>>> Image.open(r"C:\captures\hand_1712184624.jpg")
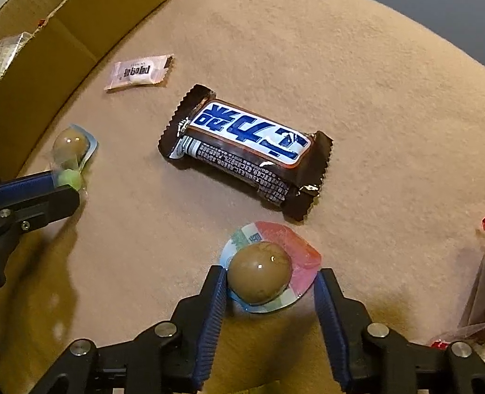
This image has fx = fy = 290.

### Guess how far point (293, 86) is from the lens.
~5.5in

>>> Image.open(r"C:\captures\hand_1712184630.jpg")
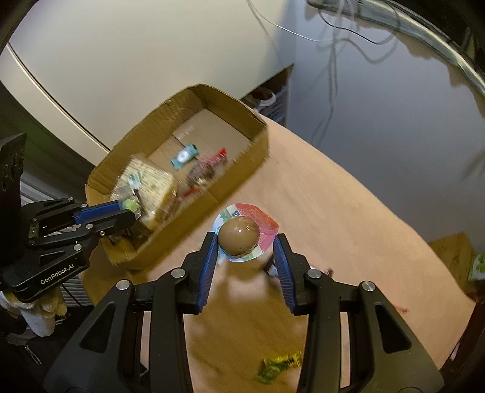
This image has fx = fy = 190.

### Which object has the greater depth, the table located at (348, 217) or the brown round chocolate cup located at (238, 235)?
The table

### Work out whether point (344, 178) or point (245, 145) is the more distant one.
Point (245, 145)

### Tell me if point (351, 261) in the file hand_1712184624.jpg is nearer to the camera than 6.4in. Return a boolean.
True

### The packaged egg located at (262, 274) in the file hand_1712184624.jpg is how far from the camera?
~4.4in

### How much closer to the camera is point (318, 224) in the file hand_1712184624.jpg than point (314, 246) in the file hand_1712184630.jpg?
3.3in

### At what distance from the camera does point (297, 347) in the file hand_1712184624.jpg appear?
~4.5in

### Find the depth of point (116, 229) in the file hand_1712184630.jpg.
~5.3in

